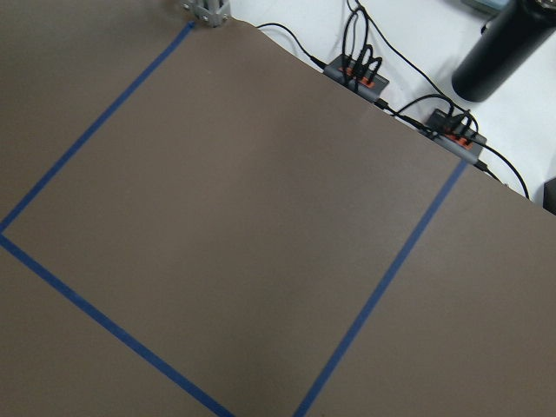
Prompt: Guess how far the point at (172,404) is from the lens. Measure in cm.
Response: around 42.2 centimeters

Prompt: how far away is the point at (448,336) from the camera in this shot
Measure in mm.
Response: around 443 millimeters

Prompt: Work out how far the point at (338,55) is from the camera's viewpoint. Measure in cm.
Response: around 64.5 centimeters

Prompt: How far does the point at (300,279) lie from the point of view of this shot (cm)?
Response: around 45.7 centimeters

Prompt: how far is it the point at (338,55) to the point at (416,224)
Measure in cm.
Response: around 32.2 centimeters

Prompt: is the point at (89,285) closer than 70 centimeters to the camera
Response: yes

